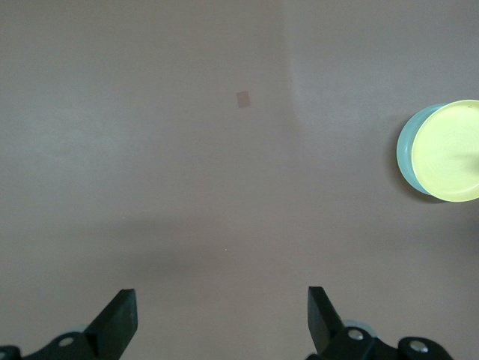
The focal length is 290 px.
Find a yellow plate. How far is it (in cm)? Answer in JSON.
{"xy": [444, 153], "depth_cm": 55.2}
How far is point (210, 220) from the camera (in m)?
0.597
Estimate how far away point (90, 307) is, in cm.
62.7
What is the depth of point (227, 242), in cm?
60.0
